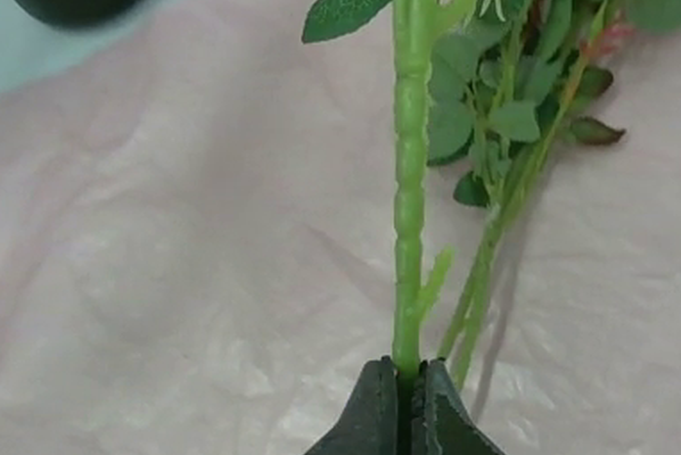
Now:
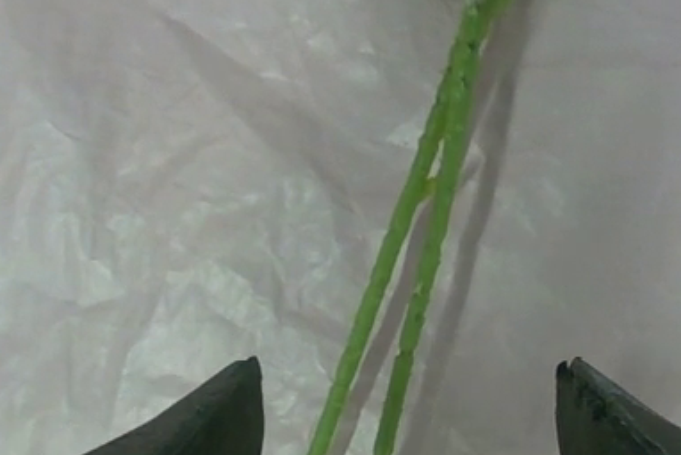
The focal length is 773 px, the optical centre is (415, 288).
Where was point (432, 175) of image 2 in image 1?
[467, 317]
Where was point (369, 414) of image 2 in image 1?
out of view
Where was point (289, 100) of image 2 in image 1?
[383, 276]
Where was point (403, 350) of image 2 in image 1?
hidden
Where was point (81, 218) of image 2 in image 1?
[252, 342]
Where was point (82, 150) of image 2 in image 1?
[257, 303]
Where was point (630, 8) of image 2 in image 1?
[586, 226]
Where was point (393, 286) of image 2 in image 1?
hidden
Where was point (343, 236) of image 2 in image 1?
hidden
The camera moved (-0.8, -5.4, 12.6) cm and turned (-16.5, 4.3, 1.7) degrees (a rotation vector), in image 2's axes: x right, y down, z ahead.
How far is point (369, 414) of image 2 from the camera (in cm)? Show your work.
Same point in image 1: out of view, so can't triangulate
Depth by eye ≈ 20.5 cm
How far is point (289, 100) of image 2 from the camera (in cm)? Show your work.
Same point in image 1: (383, 276)
Lens distortion: small
Corrected for the turn = (383, 276) rotated by (16.5, -4.3, -1.7) degrees = (317, 47)
Disparity in y = 47 - 100 = -53 px
Pixels from centre = 47 - 288 = -241 px
Depth = (focal length * move down - pixels from centre * move ahead) / disparity = (773 * (-5.4) - (-241) * 12.6) / (-53) = (-4174.2 - (-3036.6)) / (-53) = -1137.6 / (-53) = 21.5 cm
